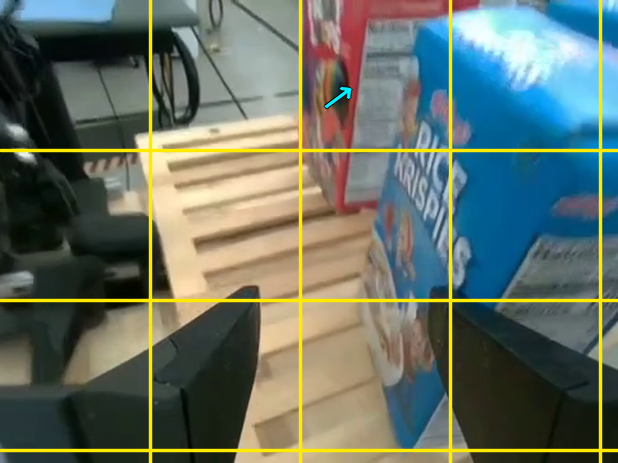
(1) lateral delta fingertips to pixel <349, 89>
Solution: Right: 10 millimetres.
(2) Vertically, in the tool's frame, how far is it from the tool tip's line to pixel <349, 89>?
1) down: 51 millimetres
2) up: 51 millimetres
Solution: 2
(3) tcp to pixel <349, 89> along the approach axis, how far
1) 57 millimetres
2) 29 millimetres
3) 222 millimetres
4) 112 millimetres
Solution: 4
